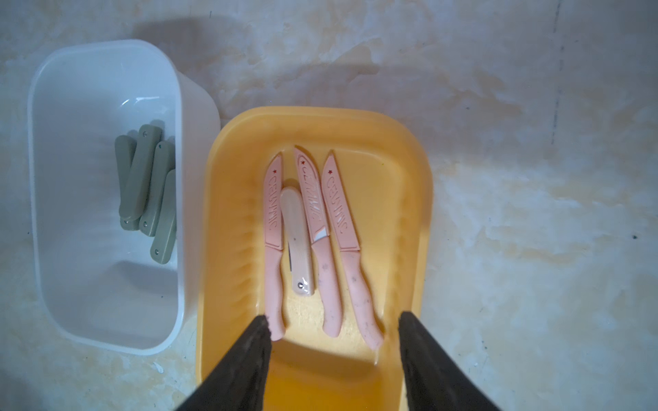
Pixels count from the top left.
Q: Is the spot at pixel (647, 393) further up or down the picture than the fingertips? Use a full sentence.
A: The spot at pixel (647, 393) is further down in the picture.
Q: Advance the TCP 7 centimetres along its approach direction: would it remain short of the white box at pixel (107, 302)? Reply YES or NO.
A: YES
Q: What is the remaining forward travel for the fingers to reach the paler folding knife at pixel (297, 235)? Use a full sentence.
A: Projected onto the approach axis, the distance from the fingertips to the paler folding knife at pixel (297, 235) comes to 12.9 centimetres.
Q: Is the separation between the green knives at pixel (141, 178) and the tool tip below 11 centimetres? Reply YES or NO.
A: NO
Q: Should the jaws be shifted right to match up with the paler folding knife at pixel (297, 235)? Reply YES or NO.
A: NO
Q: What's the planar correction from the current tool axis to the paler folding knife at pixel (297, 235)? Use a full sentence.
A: In the tool frame, pointing the fingers straight at the paler folding knife at pixel (297, 235) calls for a shift of 3.4 centimetres left and 4.2 centimetres down.
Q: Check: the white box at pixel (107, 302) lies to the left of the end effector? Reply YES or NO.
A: YES
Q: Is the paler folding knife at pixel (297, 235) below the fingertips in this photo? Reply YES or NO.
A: NO.
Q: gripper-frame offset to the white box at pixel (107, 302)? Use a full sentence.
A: The hand-frame displacement from the fingertips to the white box at pixel (107, 302) is 23.9 centimetres left, 11.0 centimetres down and 11.0 centimetres forward.
